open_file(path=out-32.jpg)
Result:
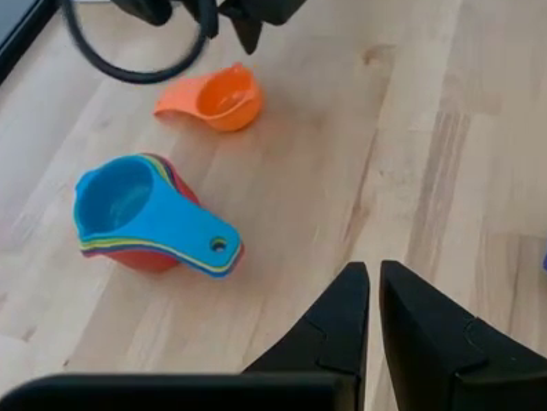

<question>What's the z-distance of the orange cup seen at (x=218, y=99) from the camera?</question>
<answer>~41.5 cm.</answer>
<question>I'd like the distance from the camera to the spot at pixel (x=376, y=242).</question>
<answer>~31.4 cm.</answer>
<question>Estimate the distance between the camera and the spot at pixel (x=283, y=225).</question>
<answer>~35.0 cm.</answer>
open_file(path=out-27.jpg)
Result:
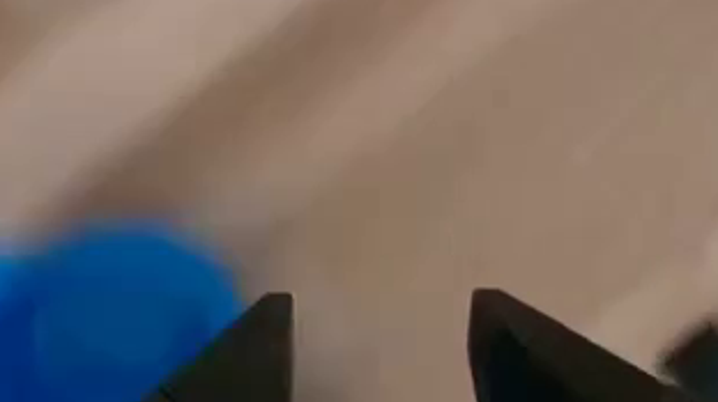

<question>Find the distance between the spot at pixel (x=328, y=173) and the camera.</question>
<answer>~23.5 cm.</answer>
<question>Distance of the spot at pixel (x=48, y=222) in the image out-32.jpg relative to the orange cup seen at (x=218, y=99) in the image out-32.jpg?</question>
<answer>~19.6 cm.</answer>
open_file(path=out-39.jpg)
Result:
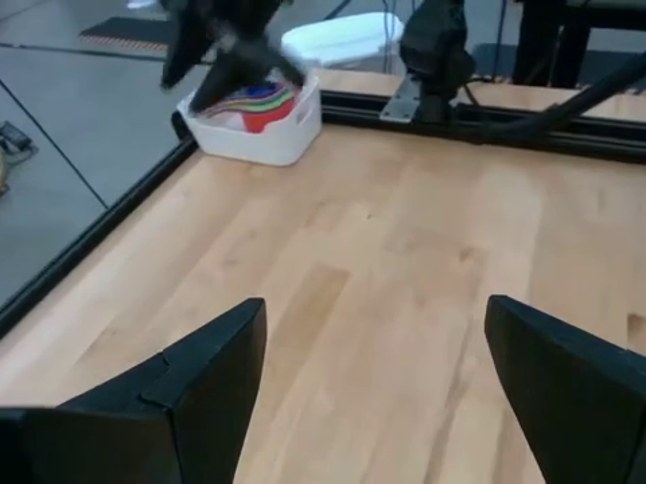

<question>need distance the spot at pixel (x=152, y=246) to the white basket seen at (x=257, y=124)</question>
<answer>~23.6 cm.</answer>
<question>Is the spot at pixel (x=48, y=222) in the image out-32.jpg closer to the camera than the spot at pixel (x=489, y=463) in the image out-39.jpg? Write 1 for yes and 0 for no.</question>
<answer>0</answer>
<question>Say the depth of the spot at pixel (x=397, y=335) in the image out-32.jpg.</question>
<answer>~8.4 cm.</answer>
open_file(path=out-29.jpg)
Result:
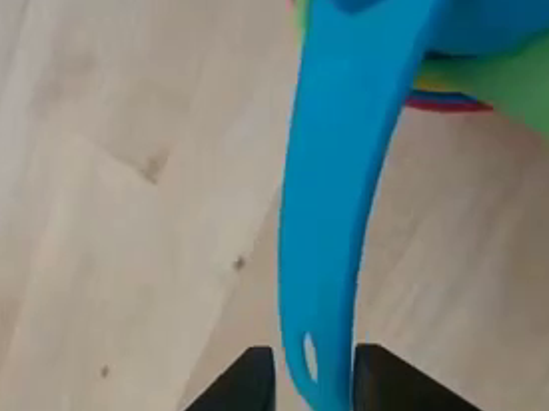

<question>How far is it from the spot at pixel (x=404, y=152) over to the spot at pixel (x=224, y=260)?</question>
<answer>~7.5 cm.</answer>
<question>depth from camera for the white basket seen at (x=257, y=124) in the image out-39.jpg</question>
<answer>~66.1 cm.</answer>
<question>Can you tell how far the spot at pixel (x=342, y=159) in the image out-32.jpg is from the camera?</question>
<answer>~36.1 cm.</answer>
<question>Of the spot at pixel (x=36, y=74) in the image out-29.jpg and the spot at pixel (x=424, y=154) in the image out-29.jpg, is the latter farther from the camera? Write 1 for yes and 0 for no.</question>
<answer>0</answer>
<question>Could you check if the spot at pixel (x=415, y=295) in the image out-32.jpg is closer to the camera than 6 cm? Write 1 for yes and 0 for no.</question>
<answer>0</answer>
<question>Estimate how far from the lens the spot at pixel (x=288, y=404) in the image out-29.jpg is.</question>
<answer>~21.9 cm.</answer>
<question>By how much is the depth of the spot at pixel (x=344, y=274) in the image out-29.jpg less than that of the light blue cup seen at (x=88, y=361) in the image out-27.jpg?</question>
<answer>12.1 cm.</answer>
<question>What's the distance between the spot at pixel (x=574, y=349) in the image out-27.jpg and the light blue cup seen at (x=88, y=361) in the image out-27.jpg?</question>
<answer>~18.1 cm.</answer>
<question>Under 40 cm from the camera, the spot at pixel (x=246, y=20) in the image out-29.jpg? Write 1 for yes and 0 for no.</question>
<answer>1</answer>
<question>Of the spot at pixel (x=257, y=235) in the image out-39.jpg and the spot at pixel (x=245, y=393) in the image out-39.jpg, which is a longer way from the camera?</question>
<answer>The spot at pixel (x=257, y=235) in the image out-39.jpg.</answer>
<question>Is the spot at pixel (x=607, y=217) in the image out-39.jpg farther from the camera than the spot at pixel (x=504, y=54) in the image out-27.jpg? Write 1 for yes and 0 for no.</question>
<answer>1</answer>
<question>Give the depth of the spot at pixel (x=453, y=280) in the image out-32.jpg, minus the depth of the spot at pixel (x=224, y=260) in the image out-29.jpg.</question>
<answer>5.1 cm.</answer>
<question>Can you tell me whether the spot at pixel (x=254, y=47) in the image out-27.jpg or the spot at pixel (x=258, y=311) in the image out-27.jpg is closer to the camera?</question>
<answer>The spot at pixel (x=258, y=311) in the image out-27.jpg.</answer>
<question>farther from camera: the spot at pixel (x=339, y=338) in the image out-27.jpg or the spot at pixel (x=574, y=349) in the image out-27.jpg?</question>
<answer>The spot at pixel (x=339, y=338) in the image out-27.jpg.</answer>
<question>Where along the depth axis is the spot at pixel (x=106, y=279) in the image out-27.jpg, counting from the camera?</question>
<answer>~22.4 cm.</answer>
